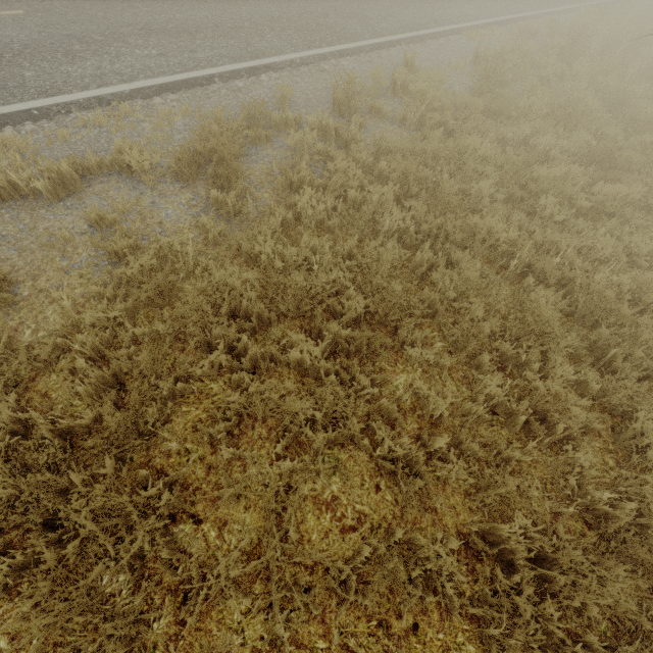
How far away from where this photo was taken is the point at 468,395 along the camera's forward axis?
3625 millimetres

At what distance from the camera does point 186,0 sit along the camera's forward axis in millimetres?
8312

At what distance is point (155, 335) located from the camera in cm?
354

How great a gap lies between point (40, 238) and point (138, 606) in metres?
4.02

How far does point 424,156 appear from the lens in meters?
5.82

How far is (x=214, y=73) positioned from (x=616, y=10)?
791 inches

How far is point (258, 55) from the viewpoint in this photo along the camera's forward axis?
721 centimetres

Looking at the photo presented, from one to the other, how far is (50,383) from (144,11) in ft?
29.9

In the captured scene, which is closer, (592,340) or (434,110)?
(592,340)

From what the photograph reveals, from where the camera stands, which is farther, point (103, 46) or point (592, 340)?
point (103, 46)

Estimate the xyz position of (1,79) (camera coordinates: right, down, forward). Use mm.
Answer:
(-5338, -4064, 5363)

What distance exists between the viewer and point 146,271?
149 inches

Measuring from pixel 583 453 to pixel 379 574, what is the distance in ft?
6.93

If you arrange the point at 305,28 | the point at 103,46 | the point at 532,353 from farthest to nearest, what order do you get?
the point at 305,28, the point at 103,46, the point at 532,353

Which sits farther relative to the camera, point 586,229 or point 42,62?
point 42,62

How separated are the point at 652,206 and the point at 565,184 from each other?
207 cm

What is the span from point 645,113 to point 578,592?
9.59m

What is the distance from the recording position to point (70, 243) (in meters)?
3.92

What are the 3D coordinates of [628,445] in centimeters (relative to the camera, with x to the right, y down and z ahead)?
(310, 122, 336)

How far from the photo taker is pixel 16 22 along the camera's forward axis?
21.1 ft

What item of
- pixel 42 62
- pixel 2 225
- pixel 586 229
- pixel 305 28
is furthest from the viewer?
pixel 305 28

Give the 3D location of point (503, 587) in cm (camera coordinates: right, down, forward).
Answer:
(136, 201, 251)

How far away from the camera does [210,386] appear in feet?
11.0
